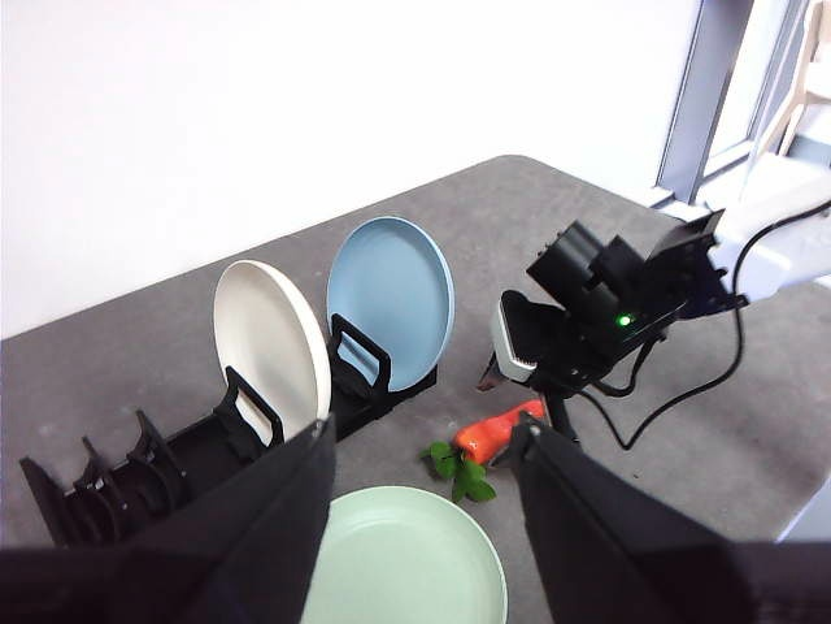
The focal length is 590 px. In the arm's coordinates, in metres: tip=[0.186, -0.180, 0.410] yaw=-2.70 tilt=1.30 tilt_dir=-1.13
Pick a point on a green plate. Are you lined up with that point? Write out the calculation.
Green plate: pixel (409, 566)
Going straight down, the gripper lands: below the picture
Offset right in the picture ≈ -0.014 m
Offset up in the picture ≈ 0.205 m
Picture right, in the arm's axes = (cos(yaw), sin(yaw)) = (cos(-2.70), sin(-2.70)) = (-0.904, -0.427)
Picture up, in the arm's axes = (-sin(yaw), cos(yaw)) = (0.427, -0.904)
Move = offset right × picture right + offset up × picture up = -0.014 × (-0.904, -0.427) + 0.205 × (0.427, -0.904) = (0.100, -0.179) m
Goal = tip + move = (0.186, -0.180) + (0.100, -0.179) = (0.286, -0.359) m
Length of the move = √(0.100² + (-0.179)²) = 0.205 m
Lined up (within 0.02 m)? 0.205 ≥ 0.02, so no
